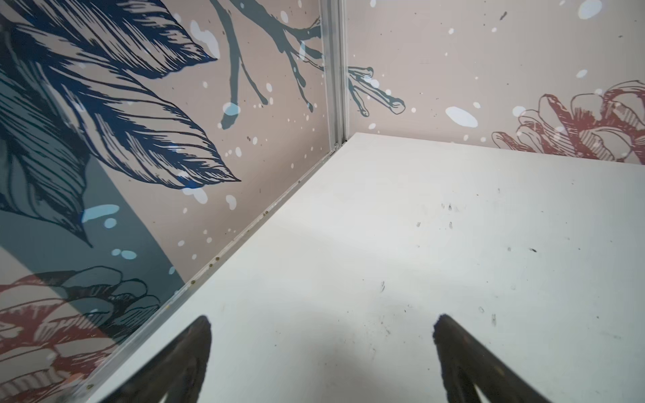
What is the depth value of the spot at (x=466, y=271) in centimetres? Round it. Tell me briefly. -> About 24 centimetres.
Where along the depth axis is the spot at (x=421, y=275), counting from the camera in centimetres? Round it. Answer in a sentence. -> The depth is 25 centimetres.
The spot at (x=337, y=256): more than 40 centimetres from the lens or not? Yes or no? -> No
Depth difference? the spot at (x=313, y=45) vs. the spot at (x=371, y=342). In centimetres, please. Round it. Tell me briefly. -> About 27 centimetres further away.
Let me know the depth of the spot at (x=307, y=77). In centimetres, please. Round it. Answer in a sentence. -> The spot at (x=307, y=77) sits about 47 centimetres away.
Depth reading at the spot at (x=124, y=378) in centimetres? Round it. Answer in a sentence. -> The spot at (x=124, y=378) sits about 20 centimetres away.
